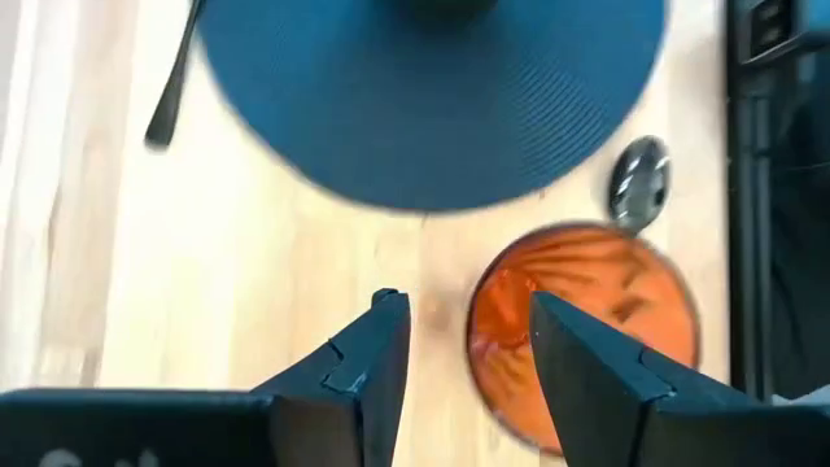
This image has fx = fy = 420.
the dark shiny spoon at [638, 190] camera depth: 12.8 inches.
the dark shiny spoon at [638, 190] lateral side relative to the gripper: Right.
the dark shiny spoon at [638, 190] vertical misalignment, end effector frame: 0.8 inches down.
